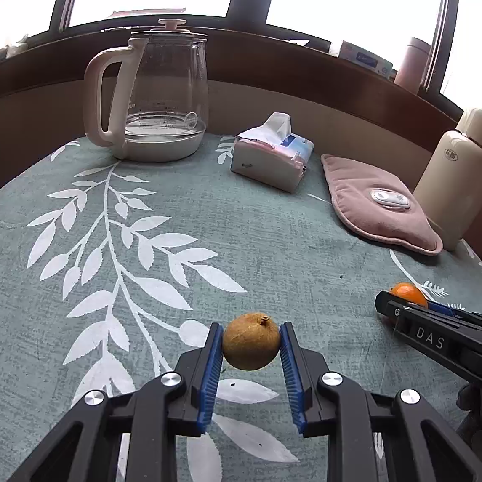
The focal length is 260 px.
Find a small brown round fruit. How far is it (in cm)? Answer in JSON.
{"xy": [250, 346], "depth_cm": 10.9}
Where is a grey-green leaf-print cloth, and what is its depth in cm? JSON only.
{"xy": [98, 268], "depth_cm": 17.0}
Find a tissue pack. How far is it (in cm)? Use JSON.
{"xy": [269, 154], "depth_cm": 30.5}
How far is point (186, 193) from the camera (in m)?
0.264
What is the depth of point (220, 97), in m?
0.439
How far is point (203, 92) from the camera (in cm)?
31.3
